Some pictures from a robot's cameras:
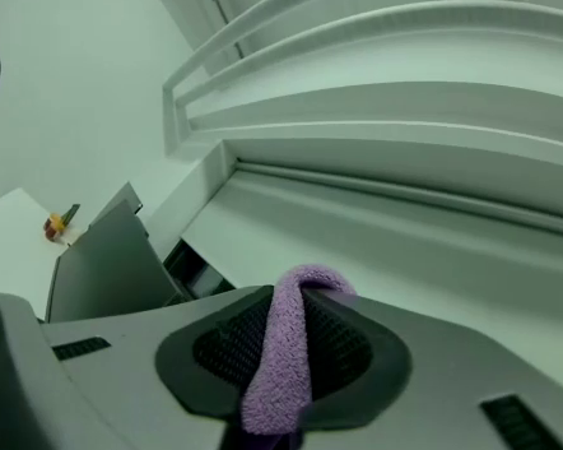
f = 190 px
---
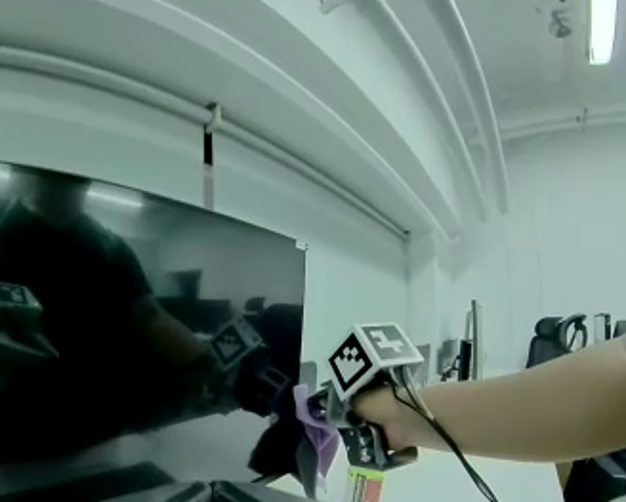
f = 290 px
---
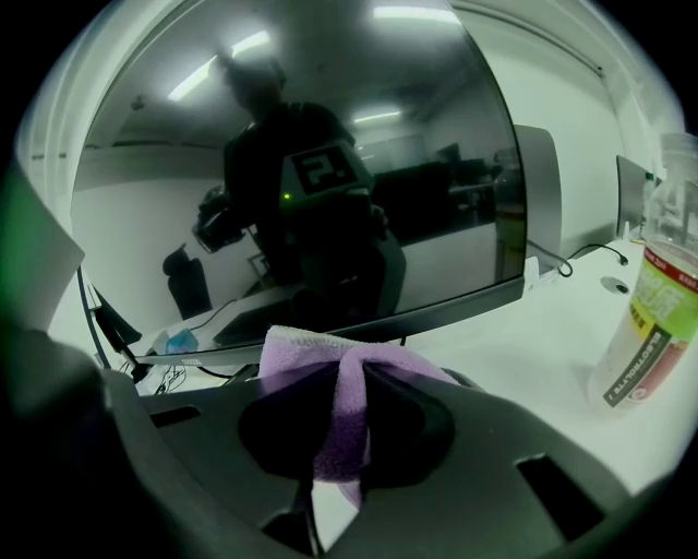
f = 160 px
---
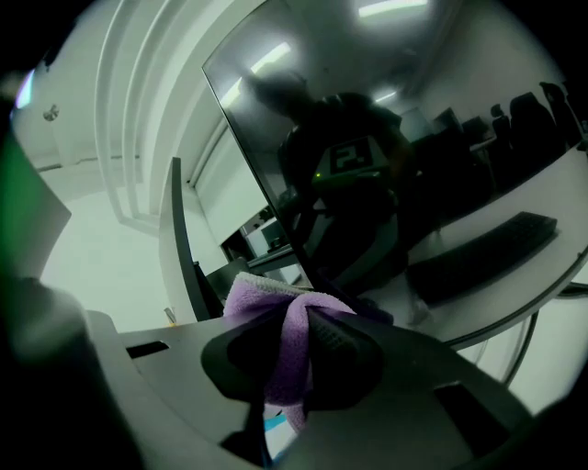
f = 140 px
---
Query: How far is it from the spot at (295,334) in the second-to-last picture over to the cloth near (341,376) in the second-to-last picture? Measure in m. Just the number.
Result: 0.039
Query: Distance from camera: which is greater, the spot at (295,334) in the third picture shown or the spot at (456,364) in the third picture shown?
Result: spot at (456,364) in the third picture shown
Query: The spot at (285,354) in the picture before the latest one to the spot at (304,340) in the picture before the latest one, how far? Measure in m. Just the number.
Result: 0.015
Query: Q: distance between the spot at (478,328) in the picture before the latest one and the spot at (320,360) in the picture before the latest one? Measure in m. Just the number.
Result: 0.235
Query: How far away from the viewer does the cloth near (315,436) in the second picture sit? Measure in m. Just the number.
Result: 0.374
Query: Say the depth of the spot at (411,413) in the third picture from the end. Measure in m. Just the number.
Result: 0.284
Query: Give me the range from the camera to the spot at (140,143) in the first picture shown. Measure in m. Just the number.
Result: 1.448
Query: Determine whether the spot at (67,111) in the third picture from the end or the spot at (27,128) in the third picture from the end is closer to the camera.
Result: spot at (27,128) in the third picture from the end
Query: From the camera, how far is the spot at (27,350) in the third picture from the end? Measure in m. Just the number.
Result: 0.135
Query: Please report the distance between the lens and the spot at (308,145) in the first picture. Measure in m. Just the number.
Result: 0.773
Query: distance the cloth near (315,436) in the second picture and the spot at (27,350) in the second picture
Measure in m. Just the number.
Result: 0.387
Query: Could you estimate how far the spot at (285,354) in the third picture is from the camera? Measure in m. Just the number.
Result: 0.091
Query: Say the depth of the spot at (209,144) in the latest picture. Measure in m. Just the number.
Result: 0.720
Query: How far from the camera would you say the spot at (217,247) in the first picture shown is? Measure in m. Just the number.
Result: 0.923
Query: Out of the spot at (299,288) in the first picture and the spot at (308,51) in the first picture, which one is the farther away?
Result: spot at (308,51) in the first picture
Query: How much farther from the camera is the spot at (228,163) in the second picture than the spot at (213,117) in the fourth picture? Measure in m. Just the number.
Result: 0.392
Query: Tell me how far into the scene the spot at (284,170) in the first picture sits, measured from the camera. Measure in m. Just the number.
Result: 0.980
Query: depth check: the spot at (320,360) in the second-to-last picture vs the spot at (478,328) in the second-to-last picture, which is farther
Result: spot at (478,328) in the second-to-last picture
